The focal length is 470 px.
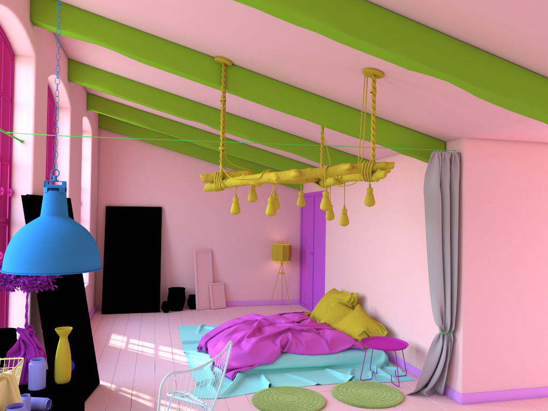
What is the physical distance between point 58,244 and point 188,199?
797 centimetres

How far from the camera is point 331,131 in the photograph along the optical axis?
6453 millimetres

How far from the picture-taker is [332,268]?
9.08m

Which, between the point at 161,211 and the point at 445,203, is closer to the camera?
the point at 445,203

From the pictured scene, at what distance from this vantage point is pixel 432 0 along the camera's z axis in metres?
2.94

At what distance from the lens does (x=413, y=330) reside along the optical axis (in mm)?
6187

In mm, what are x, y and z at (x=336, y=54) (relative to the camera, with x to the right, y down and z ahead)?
(538, -1337, 4064)

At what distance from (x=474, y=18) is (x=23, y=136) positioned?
4.17 m

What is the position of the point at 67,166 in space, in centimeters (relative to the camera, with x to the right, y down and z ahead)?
(-293, -64, 673)

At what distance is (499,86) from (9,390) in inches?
144

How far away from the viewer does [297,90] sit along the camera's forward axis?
5.13 m

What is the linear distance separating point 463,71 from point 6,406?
11.4 feet

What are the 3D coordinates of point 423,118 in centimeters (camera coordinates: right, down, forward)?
(157, -98, 501)

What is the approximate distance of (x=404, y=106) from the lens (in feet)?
15.8

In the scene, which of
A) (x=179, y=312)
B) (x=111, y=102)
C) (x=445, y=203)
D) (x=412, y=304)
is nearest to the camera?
(x=445, y=203)

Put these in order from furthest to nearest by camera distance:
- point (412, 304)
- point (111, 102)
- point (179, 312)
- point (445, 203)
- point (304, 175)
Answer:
point (179, 312)
point (111, 102)
point (412, 304)
point (445, 203)
point (304, 175)

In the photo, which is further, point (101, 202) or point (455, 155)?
point (101, 202)

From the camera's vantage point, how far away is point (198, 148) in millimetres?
10384

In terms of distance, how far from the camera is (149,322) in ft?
29.2

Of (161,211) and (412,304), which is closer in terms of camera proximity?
(412,304)

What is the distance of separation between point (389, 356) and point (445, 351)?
1594 millimetres

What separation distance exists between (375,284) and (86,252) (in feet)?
17.7

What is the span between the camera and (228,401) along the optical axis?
204 inches
